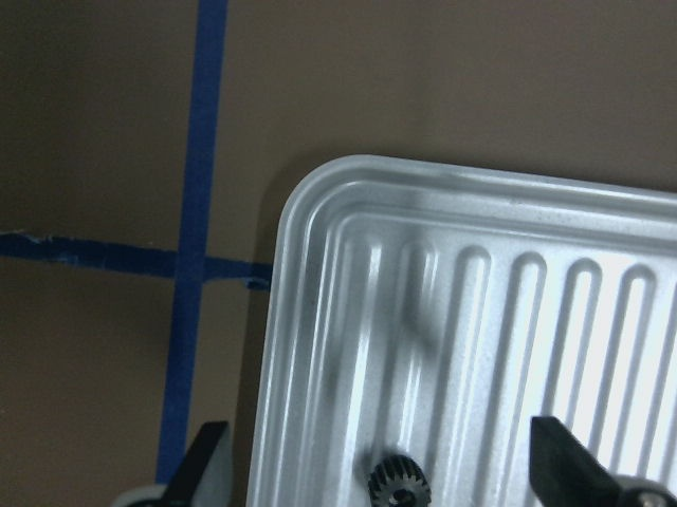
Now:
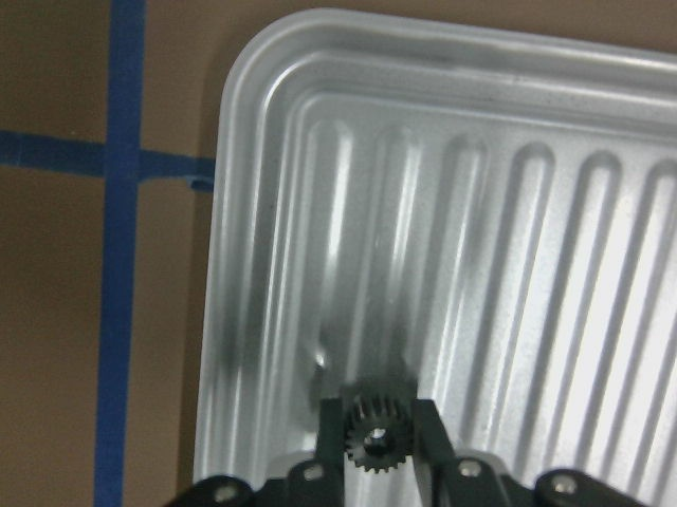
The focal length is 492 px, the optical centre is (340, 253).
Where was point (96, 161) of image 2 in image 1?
[169, 265]
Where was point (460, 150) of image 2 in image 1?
[469, 258]
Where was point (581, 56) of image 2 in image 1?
[564, 186]
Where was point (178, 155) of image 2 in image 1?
[237, 261]
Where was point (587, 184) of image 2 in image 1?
[574, 285]
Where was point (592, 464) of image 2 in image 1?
out of view
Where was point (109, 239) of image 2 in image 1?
[176, 329]
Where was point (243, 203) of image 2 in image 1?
[292, 302]
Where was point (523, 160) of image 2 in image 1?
[520, 265]
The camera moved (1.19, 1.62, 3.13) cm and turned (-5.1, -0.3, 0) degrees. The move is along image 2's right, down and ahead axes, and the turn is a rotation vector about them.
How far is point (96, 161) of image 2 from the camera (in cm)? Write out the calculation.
Same point in image 1: (169, 265)
Lens distortion: small
Corrected for the turn = (169, 265) rotated by (5.1, 0.3, 0) degrees = (172, 221)
Disparity in x = 172 - 96 = 76 px
Pixels from centre = 172 - 340 = -168 px
Depth = (focal length * move right - pixels from centre * move ahead) / disparity = (492 * 1.19 - (-168) * 3.13) / 76 = (585.48 - (-525.84)) / 76 = 1111.32 / 76 = 14.6 cm
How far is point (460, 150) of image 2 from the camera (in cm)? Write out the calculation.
Same point in image 1: (469, 258)
Lens distortion: small
Corrected for the turn = (469, 258) rotated by (5.1, 0.3, 0) degrees = (472, 214)
Disparity in y = 214 - 150 = 64 px
Pixels from centre = 214 - 253 = -39 px
Depth = (focal length * move down - pixels from centre * move ahead) / disparity = (492 * 1.62 - (-39) * 3.13) / 64 = (797.04 - (-122.07)) / 64 = 919.11 / 64 = 14.4 cm
